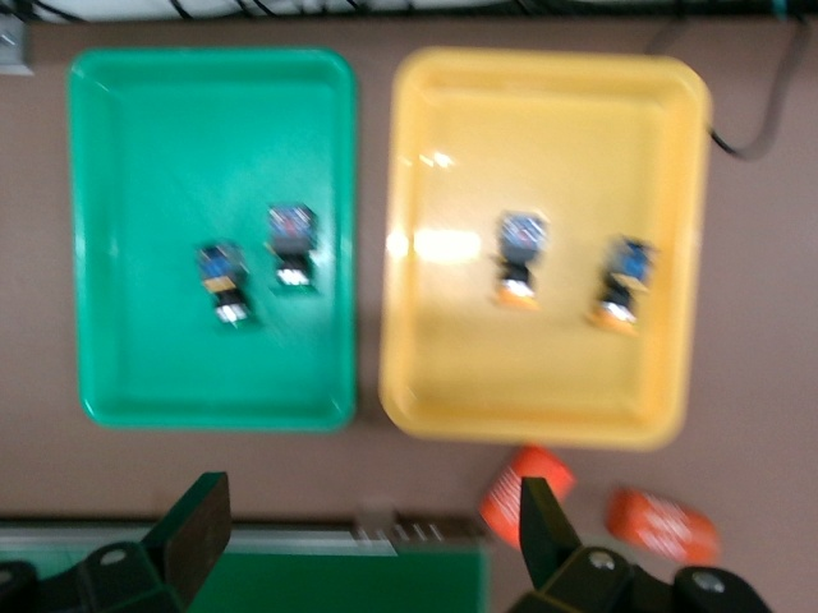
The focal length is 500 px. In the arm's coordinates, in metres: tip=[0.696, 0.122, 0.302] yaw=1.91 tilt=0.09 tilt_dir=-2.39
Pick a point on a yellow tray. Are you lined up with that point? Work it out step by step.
Yellow tray: pixel (551, 395)
Going straight down, the gripper lands at: (408, 361)
Error right in the picture ≈ 0.132 m
Error up in the picture ≈ -0.034 m
Picture right, in the arm's axes = (cos(yaw), sin(yaw)) = (cos(1.91), sin(1.91)) = (-0.333, 0.943)
Picture up, in the arm's axes = (-sin(yaw), cos(yaw)) = (-0.943, -0.333)
Move = error right × picture right + error up × picture up = 0.132 × (-0.333, 0.943) + (-0.034) × (-0.943, -0.333) = (-0.012, 0.136) m
New position = tip + move = (0.696, 0.122) + (-0.012, 0.136) = (0.684, 0.258) m
Length of the move = √((-0.012)² + 0.136²) = 0.137 m
Lined up (within 0.02 m)? 0.137 ≥ 0.02, so no
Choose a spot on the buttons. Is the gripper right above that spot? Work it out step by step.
Buttons: pixel (224, 281)
Going straight down, the gripper lands at: (408, 361)
Error right in the picture ≈ -0.156 m
Error up in the picture ≈ 0.076 m
Picture right, in the arm's axes = (cos(yaw), sin(yaw)) = (cos(1.91), sin(1.91)) = (-0.333, 0.943)
Picture up, in the arm's axes = (-sin(yaw), cos(yaw)) = (-0.943, -0.333)
Move = error right × picture right + error up × picture up = -0.156 × (-0.333, 0.943) + 0.076 × (-0.943, -0.333) = (-0.020, -0.172) m
New position = tip + move = (0.696, 0.122) + (-0.020, -0.172) = (0.676, -0.050) m
Length of the move = √((-0.020)² + (-0.172)²) = 0.173 m
Lined up (within 0.02 m)? 0.173 ≥ 0.02, so no
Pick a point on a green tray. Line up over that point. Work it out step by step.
Green tray: pixel (155, 372)
Going straight down, the gripper lands at: (408, 361)
Error right in the picture ≈ -0.241 m
Error up in the picture ≈ -0.008 m
Picture right, in the arm's axes = (cos(yaw), sin(yaw)) = (cos(1.91), sin(1.91)) = (-0.333, 0.943)
Picture up, in the arm's axes = (-sin(yaw), cos(yaw)) = (-0.943, -0.333)
Move = error right × picture right + error up × picture up = -0.241 × (-0.333, 0.943) + (-0.008) × (-0.943, -0.333) = (0.088, -0.225) m
New position = tip + move = (0.696, 0.122) + (0.088, -0.225) = (0.784, -0.103) m
Length of the move = √(0.088² + (-0.225)²) = 0.242 m
Lined up before moving (within 0.02 m)? 0.242 ≥ 0.02, so no
